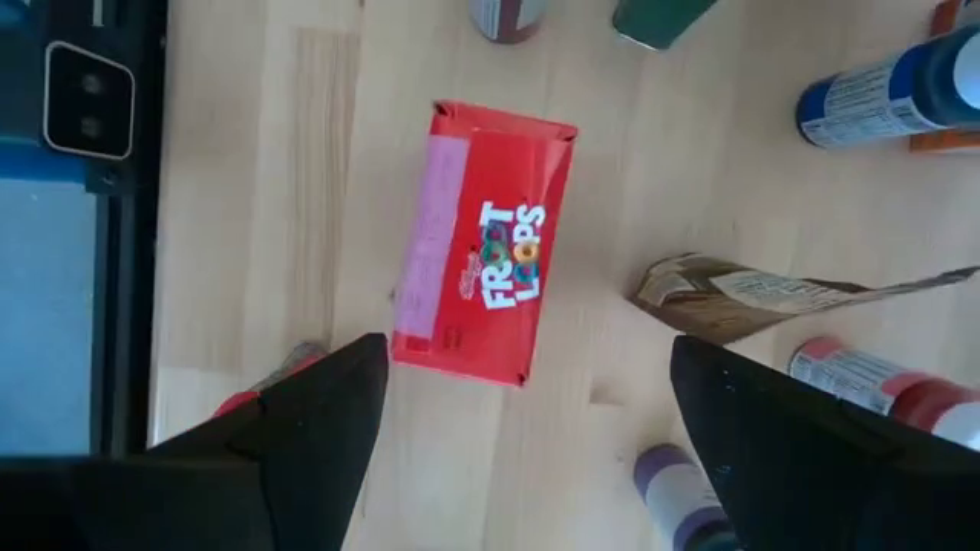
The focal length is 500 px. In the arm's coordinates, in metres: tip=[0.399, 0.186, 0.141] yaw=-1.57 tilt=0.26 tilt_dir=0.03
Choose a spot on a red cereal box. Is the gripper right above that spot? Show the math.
Red cereal box: at (478, 259)
Spot straight below the gripper: (527, 329)
Error right in the picture ~ -0.013 m
Error up in the picture ~ 0.019 m
Picture right, in the arm's axes = (cos(yaw), sin(yaw)) = (cos(-1.57), sin(-1.57)) = (0.001, -1.000)
Picture up, in the arm's axes = (-sin(yaw), cos(yaw)) = (1.000, 0.001)
Move = error right * picture right + error up * picture up = -0.013 * (0.001, -1.000) + 0.019 * (1.000, 0.001) = (0.019, 0.013) m
New position = tip + move = (0.399, 0.186) + (0.019, 0.013) = (0.418, 0.199) m
Length of the move = sqrt(0.019**2 + 0.013**2) = 0.023 m
Lined up (within 0.02 m)? 0.023 >= 0.02, so no
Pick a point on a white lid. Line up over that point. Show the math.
White lid: at (957, 426)
Spot straight below the gripper: (527, 329)
Error right in the picture ~ 0.160 m
Error up in the picture ~ -0.044 m
Picture right, in the arm's axes = (cos(yaw), sin(yaw)) = (cos(-1.57), sin(-1.57)) = (0.001, -1.000)
Picture up, in the arm's axes = (-sin(yaw), cos(yaw)) = (1.000, 0.001)
Move = error right * picture right + error up * picture up = 0.160 * (0.001, -1.000) + (-0.044) * (1.000, 0.001) = (-0.044, -0.160) m
New position = tip + move = (0.399, 0.186) + (-0.044, -0.160) = (0.355, 0.026) m
Length of the move = sqrt((-0.044)**2 + (-0.160)**2) = 0.166 m
Lined up before moving (within 0.02 m)? 0.166 >= 0.02, so no
